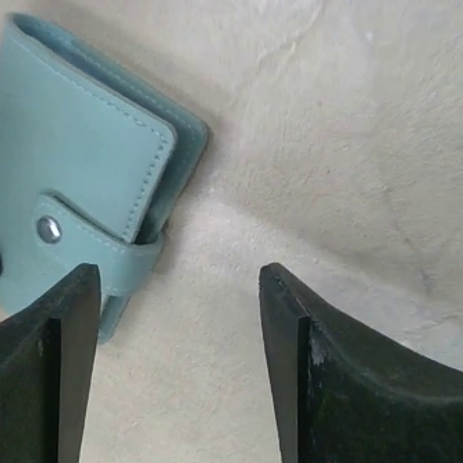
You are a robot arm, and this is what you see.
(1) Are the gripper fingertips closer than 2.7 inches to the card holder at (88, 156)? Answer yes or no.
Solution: Yes.
